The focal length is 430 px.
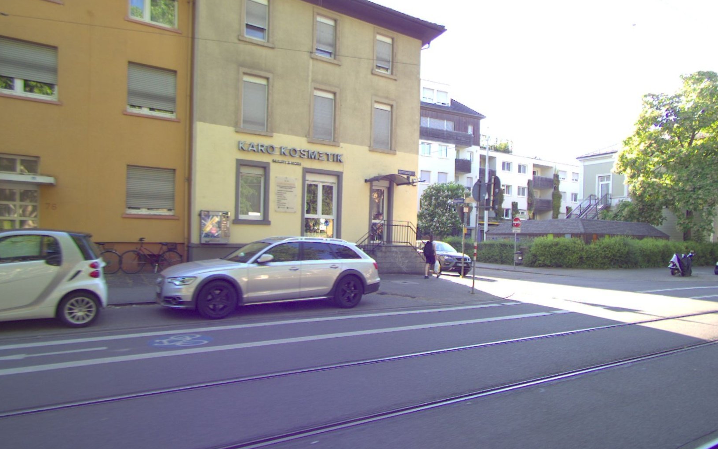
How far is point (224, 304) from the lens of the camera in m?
8.05

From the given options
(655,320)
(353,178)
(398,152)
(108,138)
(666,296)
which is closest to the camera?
(655,320)

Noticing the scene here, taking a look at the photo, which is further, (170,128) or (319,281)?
(170,128)

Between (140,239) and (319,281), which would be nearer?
(319,281)

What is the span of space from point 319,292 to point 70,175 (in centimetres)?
890

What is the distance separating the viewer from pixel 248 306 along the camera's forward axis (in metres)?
8.69

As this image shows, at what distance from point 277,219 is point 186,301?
304 inches

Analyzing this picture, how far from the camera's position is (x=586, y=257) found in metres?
25.7

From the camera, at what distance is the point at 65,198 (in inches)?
497

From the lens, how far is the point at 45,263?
675cm

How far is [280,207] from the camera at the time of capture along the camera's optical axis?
15.4m

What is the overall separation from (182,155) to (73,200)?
3.42 meters

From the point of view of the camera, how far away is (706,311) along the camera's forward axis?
31.4 feet

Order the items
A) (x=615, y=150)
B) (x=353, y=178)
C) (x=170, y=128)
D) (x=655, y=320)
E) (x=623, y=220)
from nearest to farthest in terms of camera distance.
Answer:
(x=655, y=320), (x=170, y=128), (x=353, y=178), (x=623, y=220), (x=615, y=150)

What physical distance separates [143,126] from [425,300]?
1023 centimetres

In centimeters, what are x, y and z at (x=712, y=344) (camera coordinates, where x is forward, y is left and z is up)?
(643, -522, -171)

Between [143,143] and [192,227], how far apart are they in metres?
2.98

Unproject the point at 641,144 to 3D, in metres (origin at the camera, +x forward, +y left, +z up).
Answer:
(33.45, -21.42, 5.83)

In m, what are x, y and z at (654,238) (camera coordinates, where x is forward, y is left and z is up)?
(28.66, -19.32, -0.88)

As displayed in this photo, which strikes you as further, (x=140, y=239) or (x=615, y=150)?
(x=615, y=150)

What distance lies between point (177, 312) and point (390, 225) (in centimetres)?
1117

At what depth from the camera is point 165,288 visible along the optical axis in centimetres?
774

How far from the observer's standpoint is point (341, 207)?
16.7m
